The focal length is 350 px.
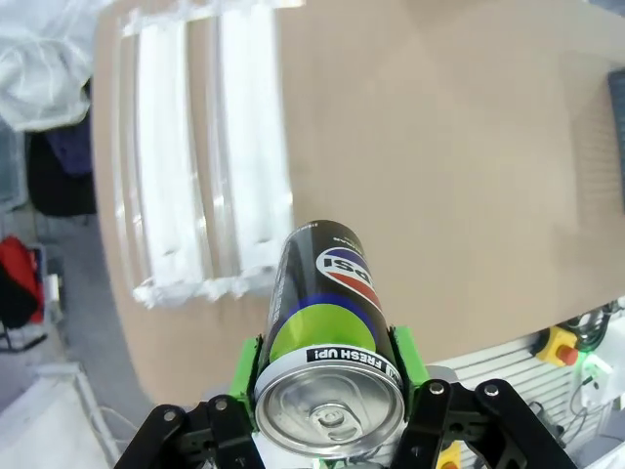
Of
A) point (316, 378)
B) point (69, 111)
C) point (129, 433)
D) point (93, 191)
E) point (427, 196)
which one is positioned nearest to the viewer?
point (316, 378)

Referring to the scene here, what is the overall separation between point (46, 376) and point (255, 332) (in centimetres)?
164.6

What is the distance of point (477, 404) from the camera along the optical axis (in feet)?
0.316

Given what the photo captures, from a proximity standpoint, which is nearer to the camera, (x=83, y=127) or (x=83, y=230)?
(x=83, y=127)

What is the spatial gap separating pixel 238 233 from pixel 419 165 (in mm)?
248

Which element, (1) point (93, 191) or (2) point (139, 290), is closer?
(2) point (139, 290)

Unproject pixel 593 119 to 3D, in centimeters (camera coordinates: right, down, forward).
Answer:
(48.2, -23.5, 45.7)

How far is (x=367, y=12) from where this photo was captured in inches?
15.83

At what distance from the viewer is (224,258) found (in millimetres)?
433

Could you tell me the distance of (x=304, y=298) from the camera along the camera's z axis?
0.137 meters

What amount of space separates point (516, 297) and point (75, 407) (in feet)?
5.846

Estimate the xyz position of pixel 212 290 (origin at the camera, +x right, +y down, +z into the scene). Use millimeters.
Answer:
(-137, 48, 435)

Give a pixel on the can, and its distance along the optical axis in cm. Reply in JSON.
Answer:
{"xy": [327, 323], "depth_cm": 12.1}

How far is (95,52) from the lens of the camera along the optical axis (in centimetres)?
37.1

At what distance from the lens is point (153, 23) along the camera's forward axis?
37.3 centimetres

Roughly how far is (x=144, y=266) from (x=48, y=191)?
29.65 inches

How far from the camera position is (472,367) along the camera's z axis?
0.654 metres

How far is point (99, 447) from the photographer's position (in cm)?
133.0
